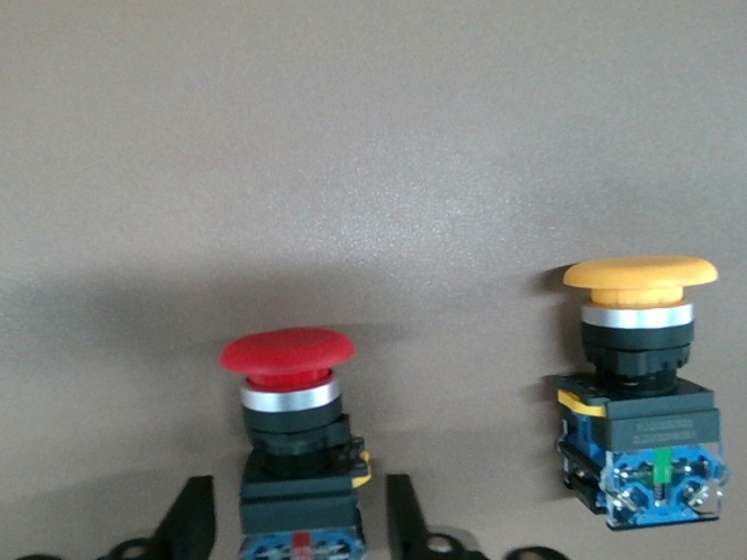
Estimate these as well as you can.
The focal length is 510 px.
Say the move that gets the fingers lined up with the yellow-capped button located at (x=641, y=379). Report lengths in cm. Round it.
10 cm right, then 4 cm up.

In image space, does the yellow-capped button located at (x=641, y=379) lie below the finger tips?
No.

